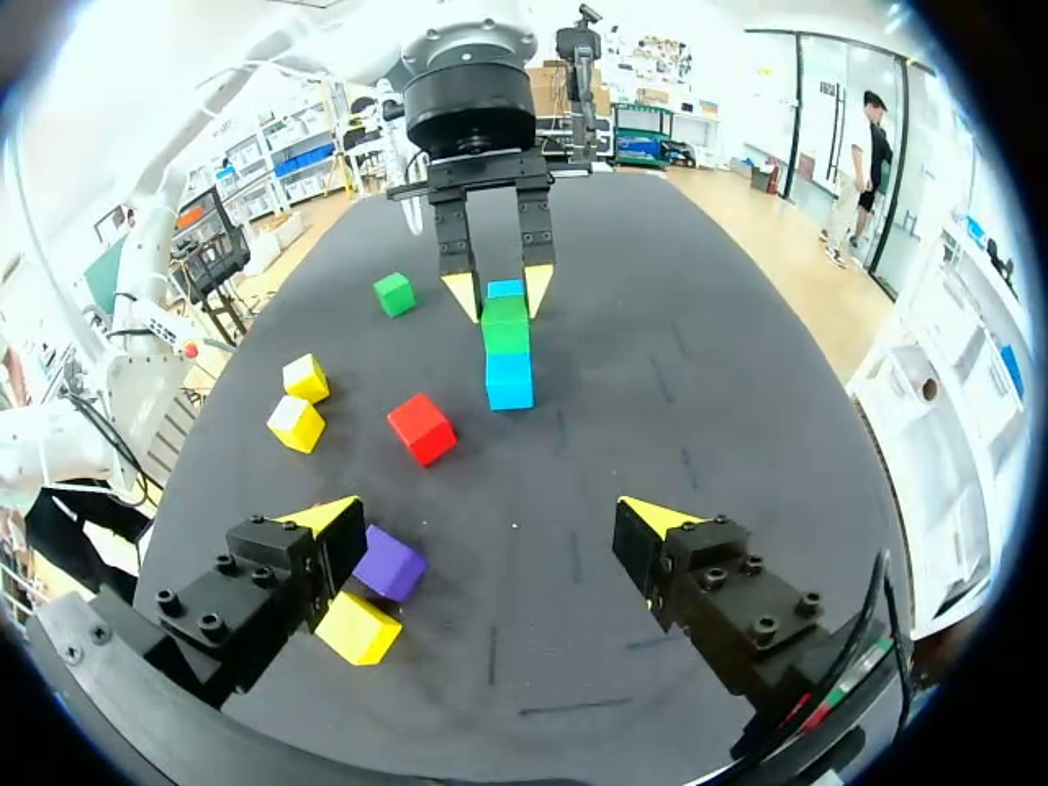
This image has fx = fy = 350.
the green cube at (503, 320), width
Report lengths in centimetres.

Approximately 2.9 centimetres.

Looking at this photo, is the purple cube at (390, 569) or the end yellow cube at (303, 375) farther from where the picture was taken?

The end yellow cube is further away.

